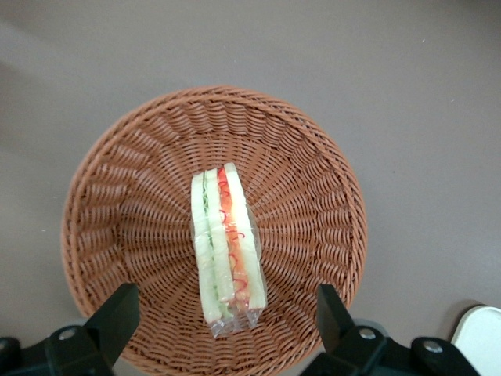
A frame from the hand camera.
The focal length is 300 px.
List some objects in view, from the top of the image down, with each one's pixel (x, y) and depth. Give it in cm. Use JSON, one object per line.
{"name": "brown wicker basket", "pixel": [126, 218], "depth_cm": 32.6}
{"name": "wrapped sandwich", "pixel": [232, 287], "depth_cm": 23.1}
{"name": "white plastic object", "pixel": [477, 334], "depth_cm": 37.2}

